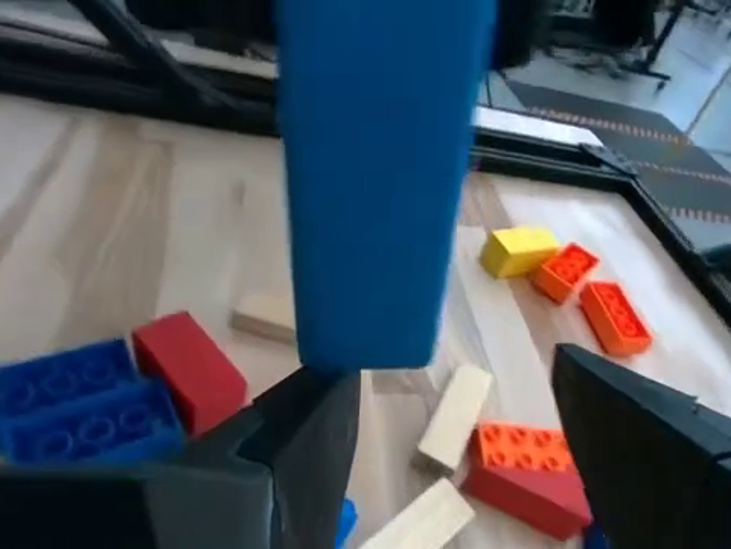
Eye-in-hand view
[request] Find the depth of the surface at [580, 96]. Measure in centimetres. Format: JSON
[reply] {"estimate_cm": 387.3}
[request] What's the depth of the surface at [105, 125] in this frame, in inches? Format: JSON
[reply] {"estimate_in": 17.9}
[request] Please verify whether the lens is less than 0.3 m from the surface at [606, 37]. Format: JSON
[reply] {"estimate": true}
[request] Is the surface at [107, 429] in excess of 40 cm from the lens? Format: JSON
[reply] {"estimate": false}
